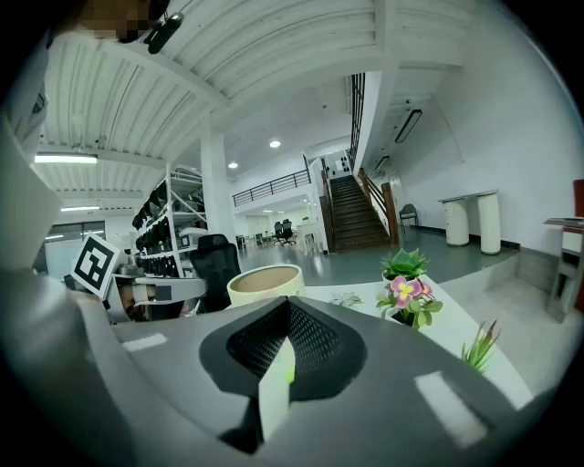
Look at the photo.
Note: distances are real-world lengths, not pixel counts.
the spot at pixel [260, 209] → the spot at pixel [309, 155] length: 3.35 m
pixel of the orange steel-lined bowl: Not found
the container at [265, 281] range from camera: 0.37 m
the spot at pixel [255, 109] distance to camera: 1.48 m
